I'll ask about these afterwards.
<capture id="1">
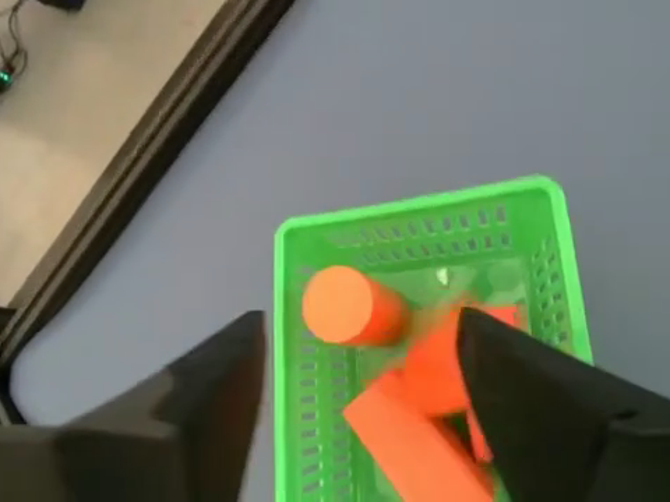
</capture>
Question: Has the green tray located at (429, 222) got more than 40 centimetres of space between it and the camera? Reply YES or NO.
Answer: NO

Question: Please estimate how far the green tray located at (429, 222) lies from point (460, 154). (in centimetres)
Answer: 6.7 centimetres

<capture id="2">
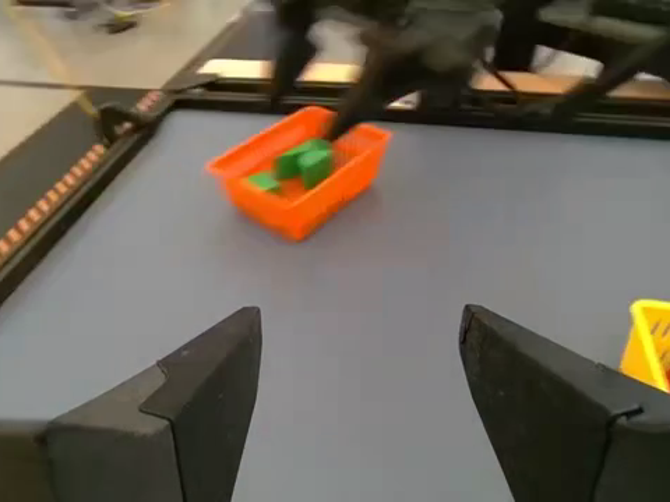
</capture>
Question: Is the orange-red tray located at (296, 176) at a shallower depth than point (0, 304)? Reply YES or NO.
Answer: NO

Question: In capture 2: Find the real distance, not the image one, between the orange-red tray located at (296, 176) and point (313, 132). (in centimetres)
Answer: 6.1 centimetres

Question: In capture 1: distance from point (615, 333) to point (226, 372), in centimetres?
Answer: 18.6 centimetres

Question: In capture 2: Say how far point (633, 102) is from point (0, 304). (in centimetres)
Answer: 73.6 centimetres

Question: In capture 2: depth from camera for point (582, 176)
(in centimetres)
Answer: 49.7 centimetres

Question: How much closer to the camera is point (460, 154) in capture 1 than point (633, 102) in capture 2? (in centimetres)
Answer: 33.7 centimetres

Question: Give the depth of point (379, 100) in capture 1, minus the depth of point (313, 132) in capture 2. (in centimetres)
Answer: -24.6 centimetres

